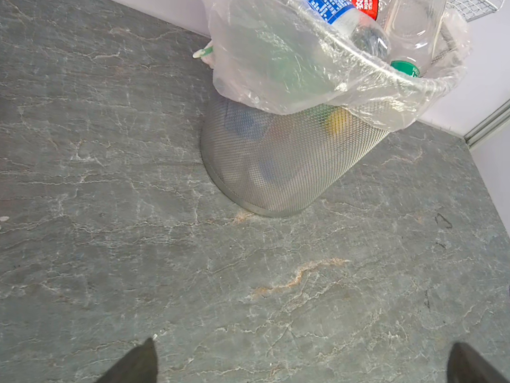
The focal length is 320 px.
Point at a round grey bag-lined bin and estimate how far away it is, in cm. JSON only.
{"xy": [274, 159], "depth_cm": 38.1}
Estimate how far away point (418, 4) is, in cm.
41.7
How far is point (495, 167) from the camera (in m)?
0.87
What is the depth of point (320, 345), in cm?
41.2
